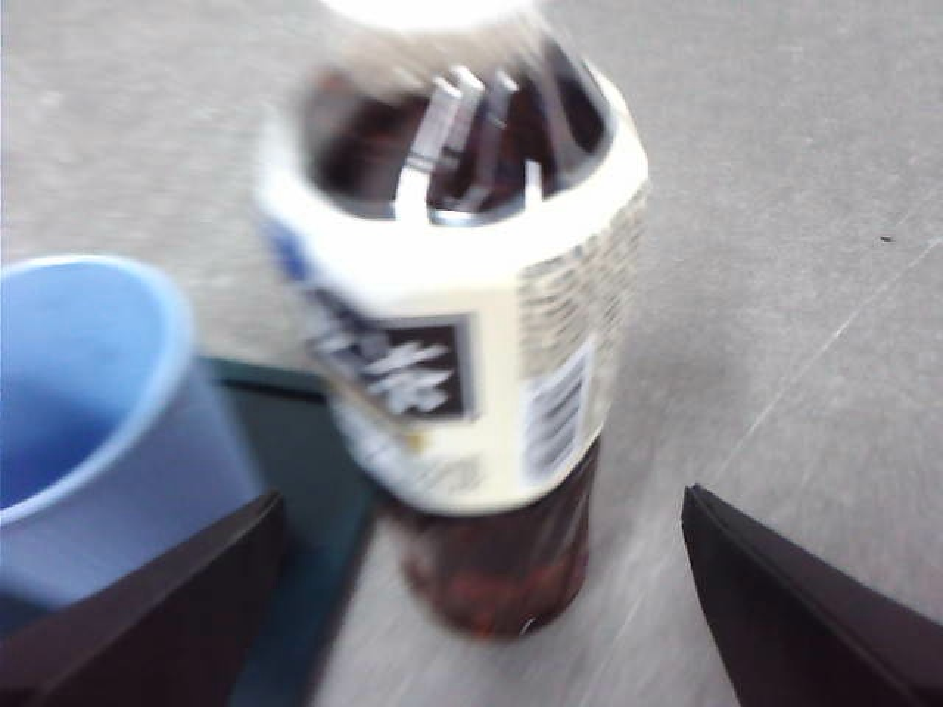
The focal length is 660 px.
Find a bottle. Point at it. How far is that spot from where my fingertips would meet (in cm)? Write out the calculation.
Where the fingertips would meet: at (488, 510), depth ~ 12.3 cm
Bottle: at (453, 184), depth ~ 8.4 cm
Ahead = object depth - fingertip depth = 8.4 - 12.3 = -3.9 cm
Right of the fingertips ~ -0.5 cm
Down from the fingertips ~ -5.1 cm
Total distance = sqrt(ahead**2 + right**2 + down**2) = sqrt((-3.9)**2 + (-0.5)**2 + (-5.1)**2) = 6.4 cm
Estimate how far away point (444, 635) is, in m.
0.219
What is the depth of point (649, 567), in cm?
23.0
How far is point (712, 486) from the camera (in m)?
0.248
